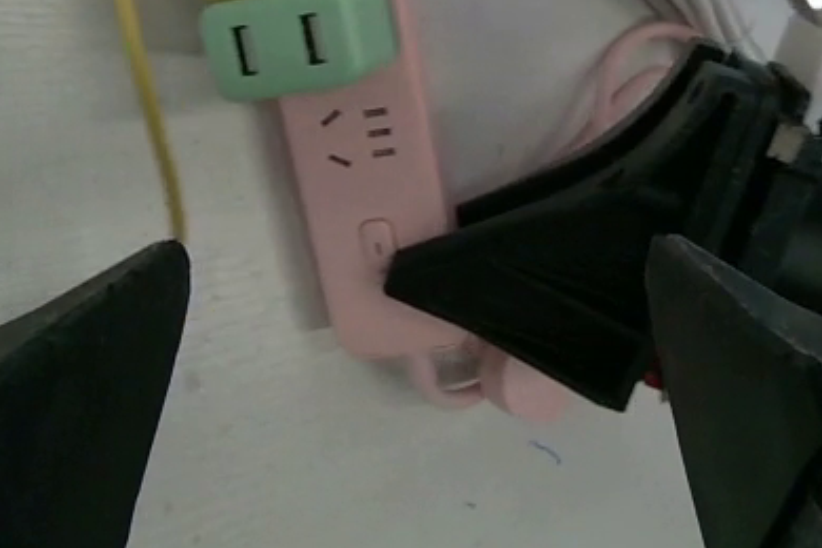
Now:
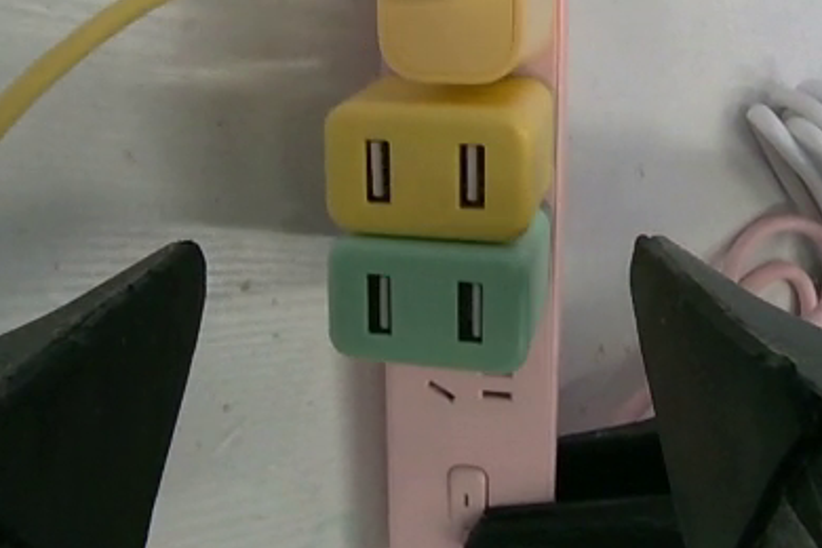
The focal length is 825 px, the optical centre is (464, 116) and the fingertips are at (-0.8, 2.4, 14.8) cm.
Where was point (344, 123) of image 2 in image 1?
out of view
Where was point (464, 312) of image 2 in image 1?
[309, 41]
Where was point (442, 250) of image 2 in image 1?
out of view
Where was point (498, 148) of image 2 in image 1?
out of view
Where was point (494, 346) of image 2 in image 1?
[335, 63]
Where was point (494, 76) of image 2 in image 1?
out of view
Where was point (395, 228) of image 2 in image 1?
out of view
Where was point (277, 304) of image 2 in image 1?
[192, 114]
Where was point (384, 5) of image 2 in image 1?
out of view
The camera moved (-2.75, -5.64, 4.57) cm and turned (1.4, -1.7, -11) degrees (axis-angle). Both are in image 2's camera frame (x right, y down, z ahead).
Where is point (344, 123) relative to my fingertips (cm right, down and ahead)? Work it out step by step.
In image 1: out of view, so can't triangulate
Depth by eye: about 15.5 cm
Right of the camera = (x - centre x) * depth / focal length = (344 - 464) * 15.5 / 825 = -2.3 cm
Down from the camera = (y - centre y) * depth / focal length = (123 - 116) * 15.5 / 825 = 0.1 cm
From the fingertips = (right, down, depth) - fingertips = (-2.3, 0.1, 15.5) - (-0.8, 2.4, 14.8) = (-1.5, -2.3, 0.7) cm
Between the fingers? no
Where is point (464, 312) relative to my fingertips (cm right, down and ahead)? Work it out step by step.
In image 1: (309, 41)
Lens distortion: small
Without the rotation = (309, 41) rotated by (-1.4, 1.7, 11) degrees = (349, 36)
Shift in y = 36 - 312 = -276 px
Pixels from centre = 36 - 116 = -80 px
Depth = (focal length * move down - pixels from centre * move ahead) / shift = (825 * (-5.64) - (-80) * 4.57) / (-276) = (-4653 - (-365.6)) / (-276) = -4287.4 / (-276) = 15.5 cm
Right of the camera = (x - centre x) * depth / focal length = (464 - 464) * 15.5 / 825 = 0.0 cm
Down from the camera = (y - centre y) * depth / focal length = (312 - 116) * 15.5 / 825 = 3.7 cm
From the fingertips = (right, down, depth) - fingertips = (0.0, 3.7, 15.5) - (-0.8, 2.4, 14.8) = (0.8, 1.3, 0.7) cm
Between the fingers? maybe
